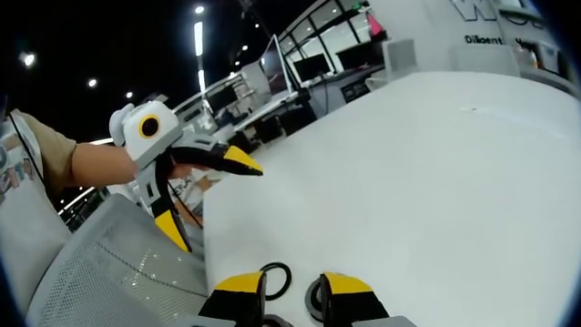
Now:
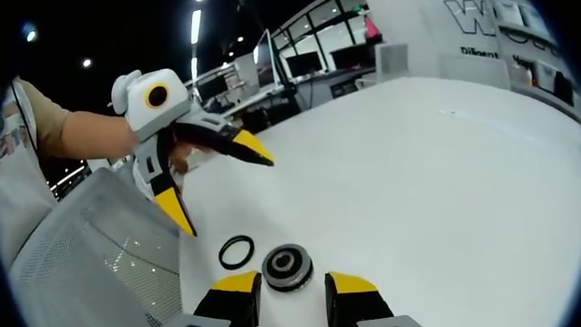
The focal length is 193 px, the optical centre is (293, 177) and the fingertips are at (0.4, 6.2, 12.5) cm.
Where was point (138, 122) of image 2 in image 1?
[136, 152]
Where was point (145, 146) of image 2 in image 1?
[144, 173]
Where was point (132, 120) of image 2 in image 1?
[130, 151]
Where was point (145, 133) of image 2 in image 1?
[143, 161]
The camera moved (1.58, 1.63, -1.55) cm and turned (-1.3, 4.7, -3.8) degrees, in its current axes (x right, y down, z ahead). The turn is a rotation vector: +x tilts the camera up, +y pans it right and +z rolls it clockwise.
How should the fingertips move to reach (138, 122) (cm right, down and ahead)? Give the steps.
Same point in image 1: (136, 152)
Lens distortion: too large to triangulate
Depth by eye ≈ 14.8 cm
Right of the camera ≈ -16.2 cm
Down from the camera ≈ -5.8 cm
From the fingertips = (right, down, depth) − fingertips = (-16.2, -5.8, 14.8) − (0.4, 6.2, 12.5) = (-16.6, -12.0, 2.3) cm
Is that point where the fingertips would close? no
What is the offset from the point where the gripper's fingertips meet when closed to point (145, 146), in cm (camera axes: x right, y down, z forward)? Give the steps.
Same point in image 1: (144, 173)
Lens distortion: too large to triangulate
Depth by eye ≈ 16.6 cm
Right of the camera ≈ -16.5 cm
Down from the camera ≈ -3.5 cm
From the fingertips = (right, down, depth) − fingertips = (-16.5, -3.5, 16.6) − (0.4, 6.2, 12.5) = (-16.9, -9.7, 4.1) cm
Is that point where the fingertips would close? no
